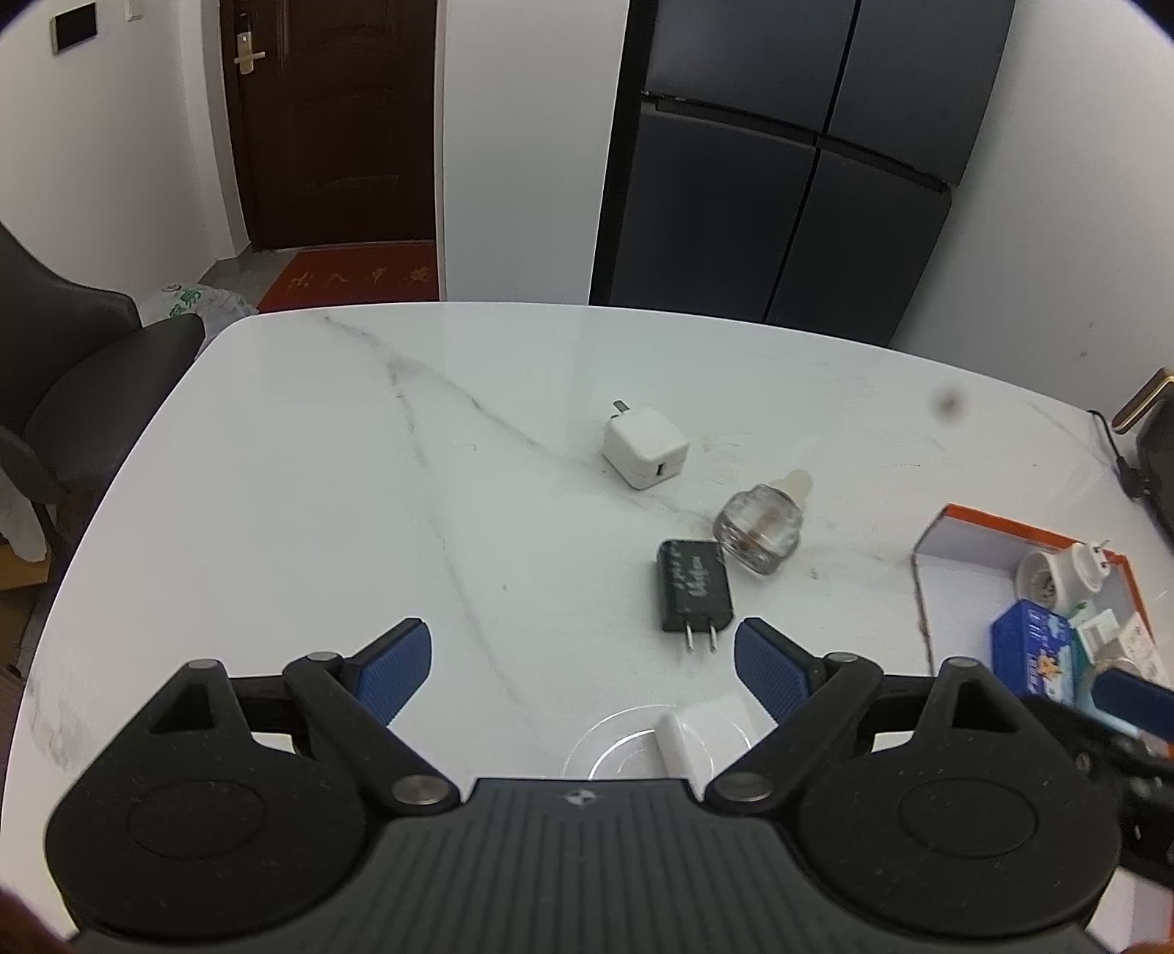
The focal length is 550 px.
1. After rotating the image 180 degrees, would the black plug charger at pixel x=694, y=595 be shown higher than the white cube charger at pixel x=646, y=448?
Yes.
2. To move the orange-rimmed white box at pixel x=962, y=536 farther from the middle of the picture, which way would it have to go, right or left?
Right.
